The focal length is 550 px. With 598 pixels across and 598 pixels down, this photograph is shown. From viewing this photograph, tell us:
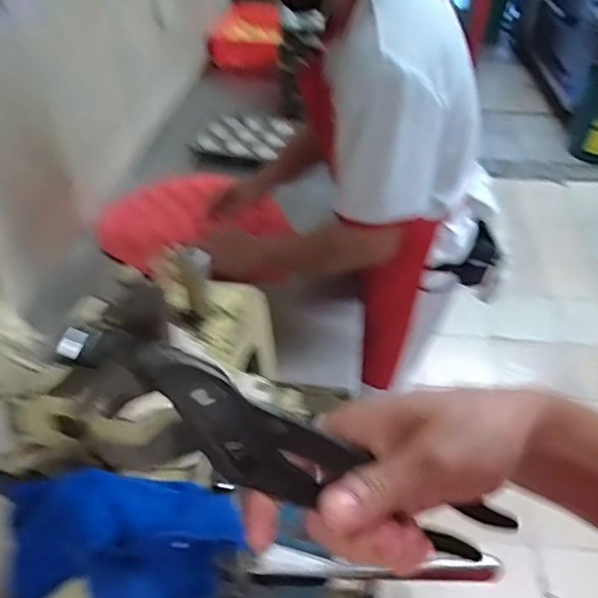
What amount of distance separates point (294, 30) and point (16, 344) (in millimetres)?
1457

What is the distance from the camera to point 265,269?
110.5cm

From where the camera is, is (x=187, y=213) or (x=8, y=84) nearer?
(x=8, y=84)

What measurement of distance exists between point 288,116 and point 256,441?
1607mm

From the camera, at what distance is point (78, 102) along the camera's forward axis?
115.6 cm

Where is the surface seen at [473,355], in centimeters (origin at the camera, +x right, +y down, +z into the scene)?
(71.5, 23.2, 221.4)

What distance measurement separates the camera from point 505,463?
23.8 centimetres

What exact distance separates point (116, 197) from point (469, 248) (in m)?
0.764

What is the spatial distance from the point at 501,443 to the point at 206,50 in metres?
2.050

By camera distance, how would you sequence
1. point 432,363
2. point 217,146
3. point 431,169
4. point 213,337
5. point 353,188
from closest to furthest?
1. point 213,337
2. point 431,169
3. point 353,188
4. point 217,146
5. point 432,363

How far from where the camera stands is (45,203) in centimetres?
111.8

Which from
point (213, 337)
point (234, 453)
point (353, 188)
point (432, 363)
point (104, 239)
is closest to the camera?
point (234, 453)

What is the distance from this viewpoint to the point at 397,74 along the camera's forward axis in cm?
75.1

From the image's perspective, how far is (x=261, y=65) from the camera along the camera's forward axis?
185.8 centimetres

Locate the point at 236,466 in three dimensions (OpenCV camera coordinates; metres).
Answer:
(-0.025, 0.066, 0.215)

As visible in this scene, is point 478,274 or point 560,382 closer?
point 478,274

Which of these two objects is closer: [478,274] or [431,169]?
[431,169]

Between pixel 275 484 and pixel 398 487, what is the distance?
51mm

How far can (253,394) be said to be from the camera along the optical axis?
1.692 feet

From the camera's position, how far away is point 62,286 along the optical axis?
104.5 centimetres

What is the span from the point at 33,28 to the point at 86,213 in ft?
1.128

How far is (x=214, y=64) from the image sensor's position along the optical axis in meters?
2.074

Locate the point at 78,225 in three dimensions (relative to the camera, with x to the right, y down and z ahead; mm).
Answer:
(-458, -150, 1184)
